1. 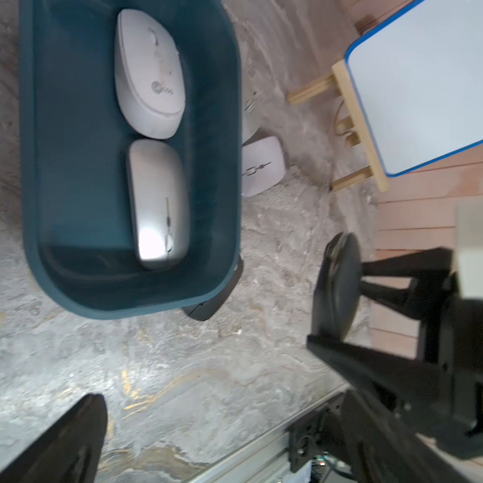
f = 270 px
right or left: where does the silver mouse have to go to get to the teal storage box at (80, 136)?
left

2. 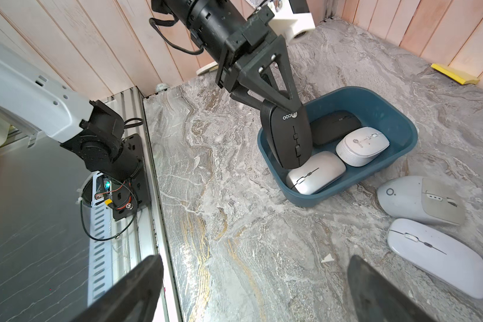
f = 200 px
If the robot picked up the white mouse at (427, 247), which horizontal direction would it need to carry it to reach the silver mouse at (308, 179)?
left

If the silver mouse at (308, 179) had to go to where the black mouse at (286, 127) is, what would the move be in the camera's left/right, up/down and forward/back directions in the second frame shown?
left: 0.052 m / up: 0.072 m / back: 0.093 m

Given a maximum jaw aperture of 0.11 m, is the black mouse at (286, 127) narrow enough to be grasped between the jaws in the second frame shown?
yes

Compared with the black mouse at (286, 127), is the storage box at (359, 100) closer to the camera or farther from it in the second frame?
farther

